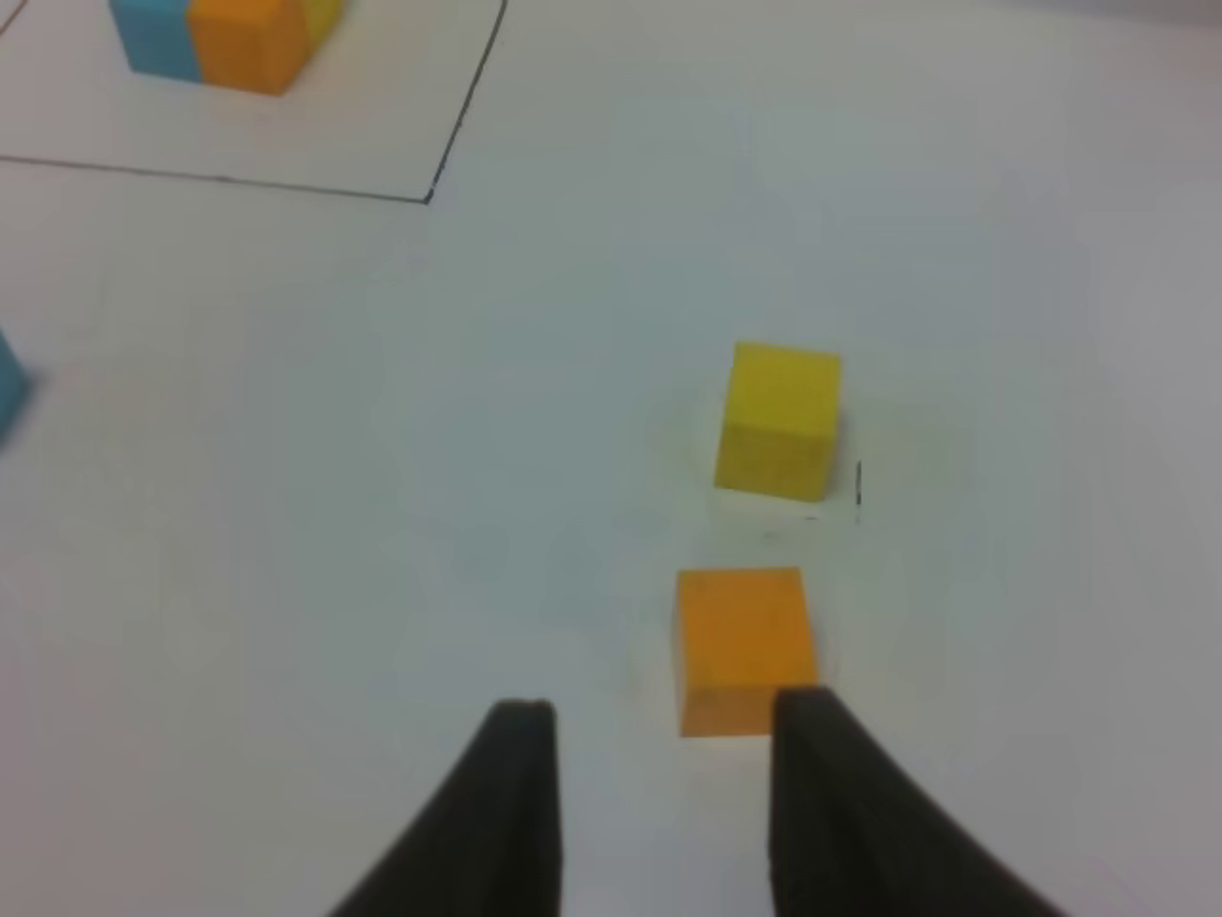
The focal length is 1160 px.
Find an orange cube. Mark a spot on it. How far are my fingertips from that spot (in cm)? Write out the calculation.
Where the fingertips would meet: at (639, 749), depth ≈ 12.0 cm
Orange cube: at (747, 646), depth ≈ 36.0 cm
Forward = object depth − fingertip depth = 36.0 − 12.0 = 24.0 cm
Right of the fingertips ≈ 3.9 cm
Down from the fingertips ≈ 2.8 cm
Distance = √(forward² + right² + down²) = √(24.0² + 3.9² + 2.8²) = 24.5 cm
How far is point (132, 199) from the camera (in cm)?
53.5
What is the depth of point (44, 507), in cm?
42.8
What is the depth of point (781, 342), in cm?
49.3
